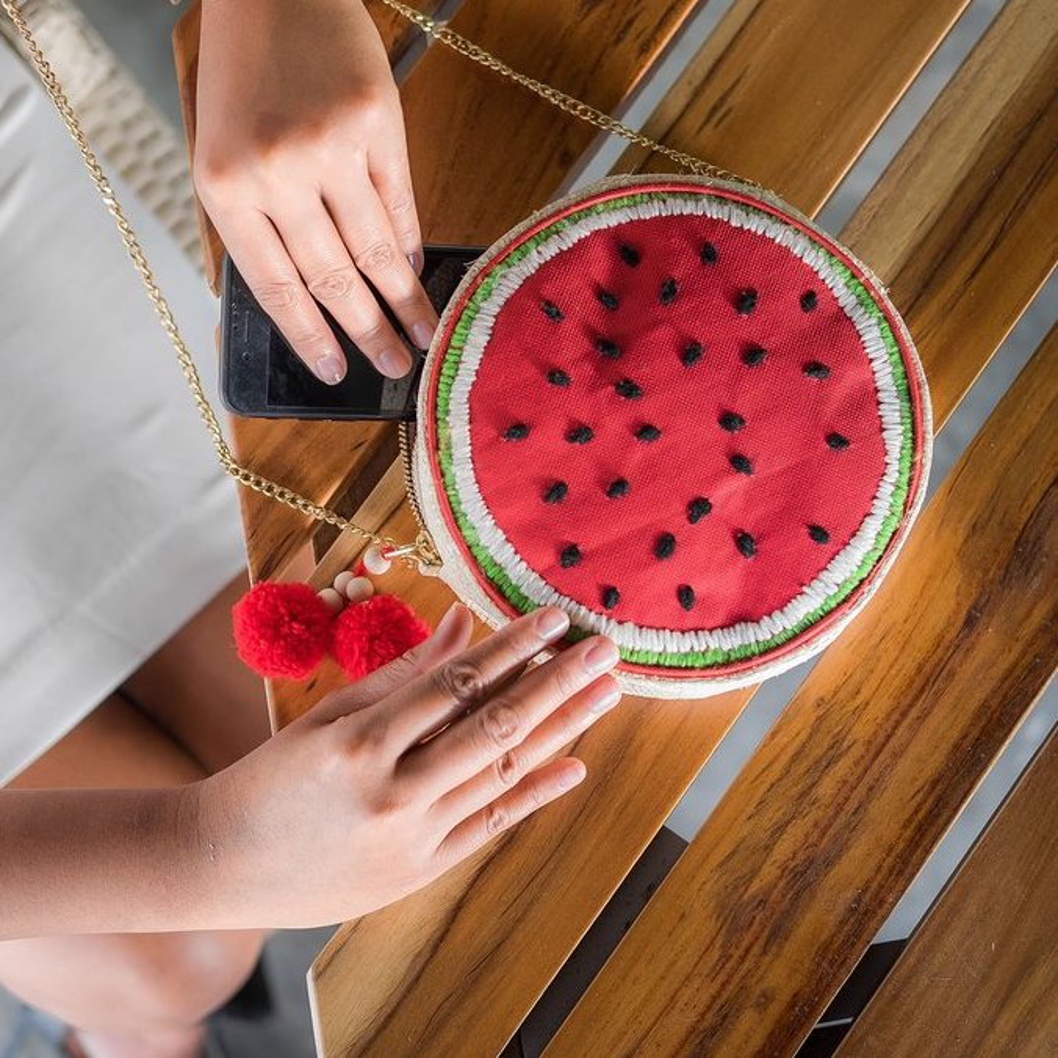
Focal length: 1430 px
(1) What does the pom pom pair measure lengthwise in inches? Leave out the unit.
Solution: 2.9
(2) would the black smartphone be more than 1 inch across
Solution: yep
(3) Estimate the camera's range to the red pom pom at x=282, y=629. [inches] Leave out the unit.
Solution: 21.2
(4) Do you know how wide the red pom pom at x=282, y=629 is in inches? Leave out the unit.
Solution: 1.5
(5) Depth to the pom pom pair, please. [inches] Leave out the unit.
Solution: 21.5
